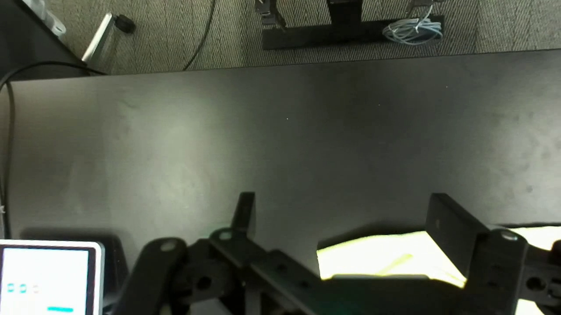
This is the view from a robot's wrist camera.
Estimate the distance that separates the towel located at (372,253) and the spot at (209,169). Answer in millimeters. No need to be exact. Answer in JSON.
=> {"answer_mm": 316}
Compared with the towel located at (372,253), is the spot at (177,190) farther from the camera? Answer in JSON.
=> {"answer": true}
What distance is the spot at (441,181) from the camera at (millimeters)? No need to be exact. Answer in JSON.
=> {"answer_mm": 495}
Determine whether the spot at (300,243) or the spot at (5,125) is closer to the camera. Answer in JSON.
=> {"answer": "spot at (300,243)"}
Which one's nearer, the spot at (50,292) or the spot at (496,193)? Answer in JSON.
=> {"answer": "spot at (496,193)"}
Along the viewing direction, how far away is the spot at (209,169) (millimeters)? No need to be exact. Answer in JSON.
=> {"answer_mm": 585}
